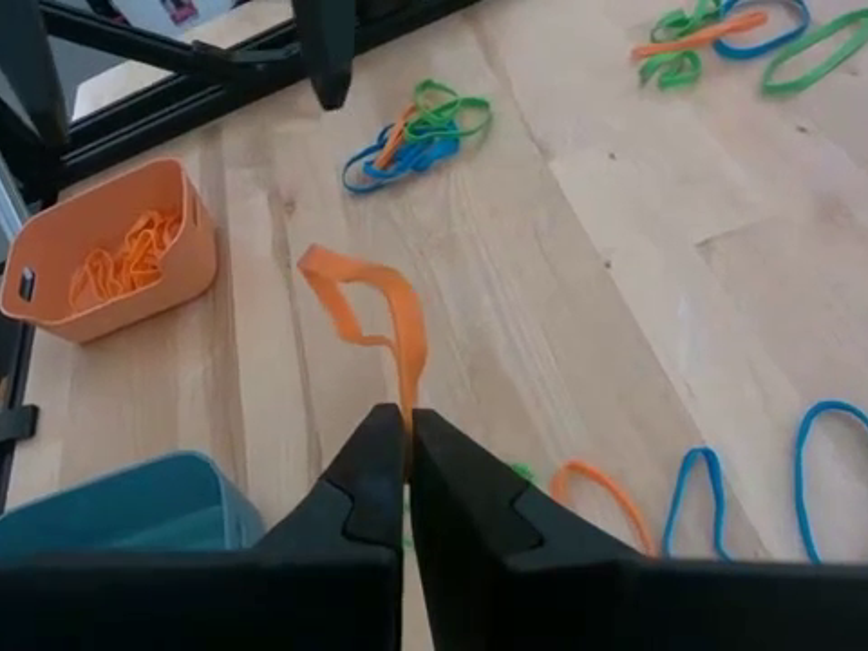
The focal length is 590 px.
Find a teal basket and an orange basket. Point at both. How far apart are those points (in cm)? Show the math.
Teal basket: pixel (167, 505), depth ≈ 32.7 cm
Orange basket: pixel (87, 223), depth ≈ 46.9 cm
Difference across the image ≈ 21.5 cm
Depth difference = 46.9 - 32.7 = 14.2 cm
Distance = sqrt(difference across the image^2 + depth difference^2) = sqrt(21.5^2 + 14.2^2) = 25.8 cm
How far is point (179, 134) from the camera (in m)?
0.560
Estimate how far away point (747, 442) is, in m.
0.263
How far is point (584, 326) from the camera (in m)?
0.319
